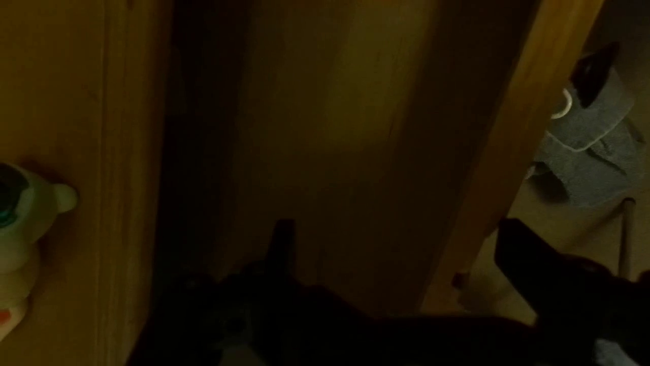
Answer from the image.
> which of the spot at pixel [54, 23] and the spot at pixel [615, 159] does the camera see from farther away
the spot at pixel [615, 159]
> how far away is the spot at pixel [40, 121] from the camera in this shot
18.0 cm
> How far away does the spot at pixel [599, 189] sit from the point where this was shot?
59.6 cm
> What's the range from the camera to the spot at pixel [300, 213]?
20.6 cm
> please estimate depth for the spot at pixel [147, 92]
16.1 cm
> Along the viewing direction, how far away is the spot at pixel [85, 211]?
18.2 cm
